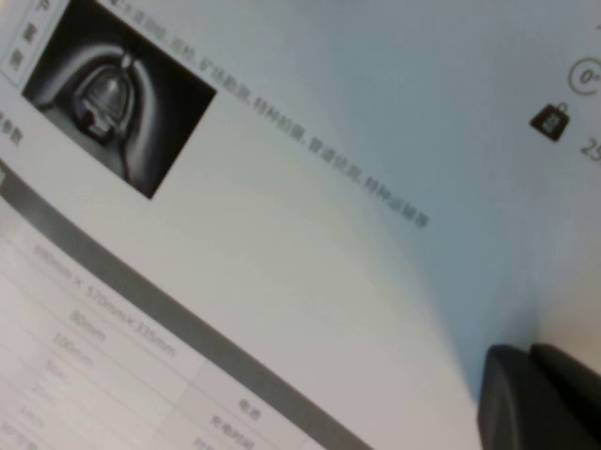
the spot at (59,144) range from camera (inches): 6
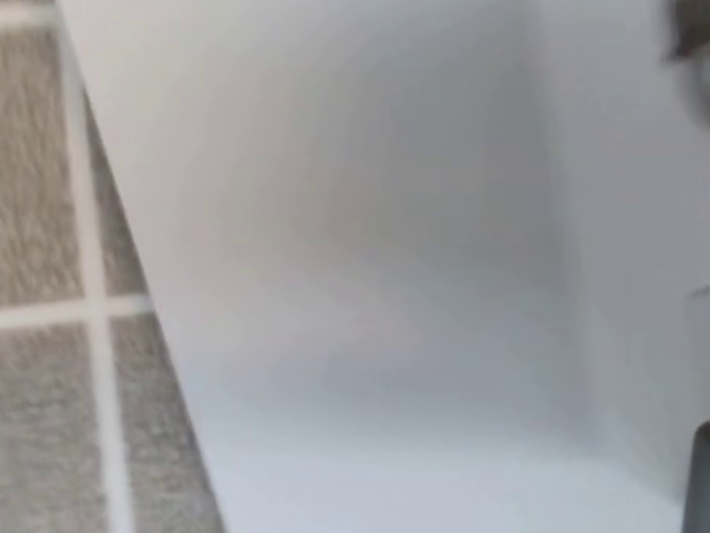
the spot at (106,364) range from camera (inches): 5
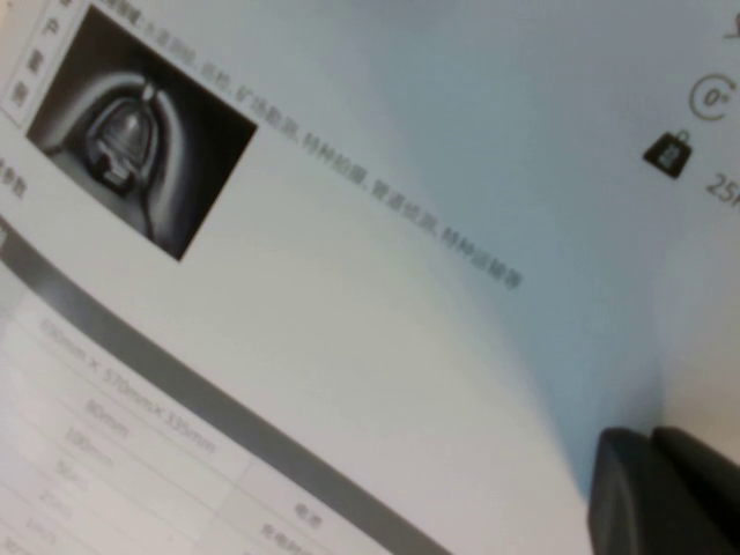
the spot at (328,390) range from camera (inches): 5
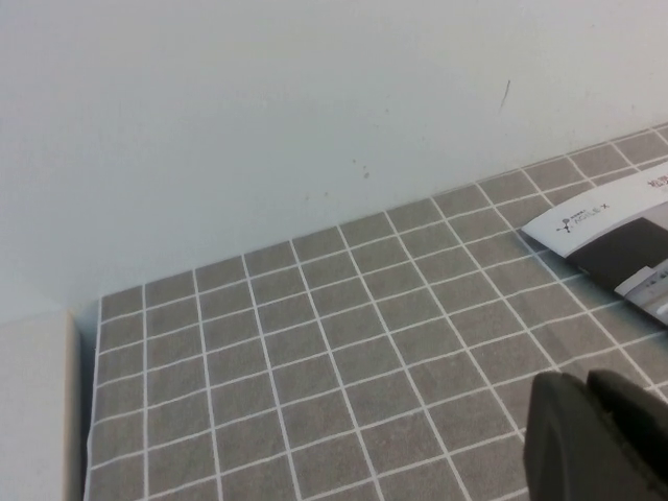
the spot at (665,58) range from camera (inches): 25
